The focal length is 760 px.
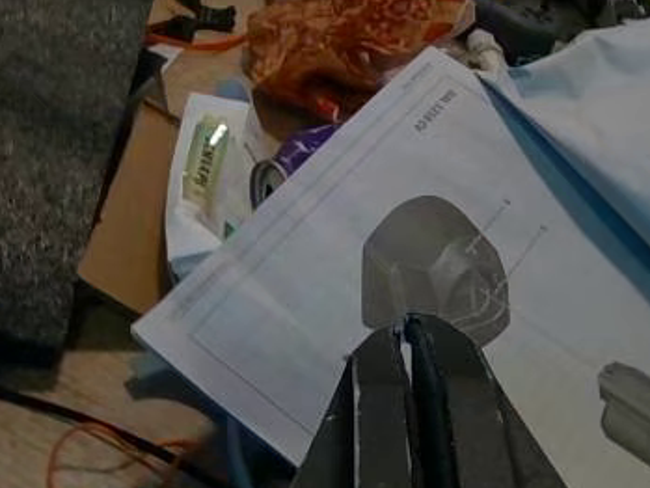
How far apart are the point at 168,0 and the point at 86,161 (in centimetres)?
28.0

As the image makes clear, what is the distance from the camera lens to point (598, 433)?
18.4cm

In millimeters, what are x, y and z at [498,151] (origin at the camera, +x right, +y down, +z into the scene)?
(50, -26, 218)

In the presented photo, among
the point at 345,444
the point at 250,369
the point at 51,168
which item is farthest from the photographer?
the point at 51,168

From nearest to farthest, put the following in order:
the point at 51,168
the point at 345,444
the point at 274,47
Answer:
the point at 345,444
the point at 51,168
the point at 274,47

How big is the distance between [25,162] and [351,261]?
128 mm

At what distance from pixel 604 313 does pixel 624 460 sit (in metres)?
0.038

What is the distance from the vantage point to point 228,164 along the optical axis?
31.3cm

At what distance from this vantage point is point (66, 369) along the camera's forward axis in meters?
0.246

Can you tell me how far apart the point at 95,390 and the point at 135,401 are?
1.3 centimetres

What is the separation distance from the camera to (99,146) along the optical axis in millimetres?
273

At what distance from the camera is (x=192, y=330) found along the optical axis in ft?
0.597

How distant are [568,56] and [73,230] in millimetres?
166

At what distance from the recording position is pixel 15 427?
22.7 centimetres

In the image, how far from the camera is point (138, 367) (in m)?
0.252

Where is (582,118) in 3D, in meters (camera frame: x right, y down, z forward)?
(0.073, -0.036, 0.213)

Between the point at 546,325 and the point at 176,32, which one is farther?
the point at 176,32

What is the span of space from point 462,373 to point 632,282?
13.3cm

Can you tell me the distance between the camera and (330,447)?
83 millimetres

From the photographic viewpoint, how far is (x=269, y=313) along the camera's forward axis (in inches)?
7.32

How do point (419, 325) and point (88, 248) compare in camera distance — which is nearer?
point (419, 325)

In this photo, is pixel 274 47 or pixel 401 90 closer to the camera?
pixel 401 90

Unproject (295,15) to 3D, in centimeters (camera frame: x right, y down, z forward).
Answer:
(-1.7, -12.9, 42.8)
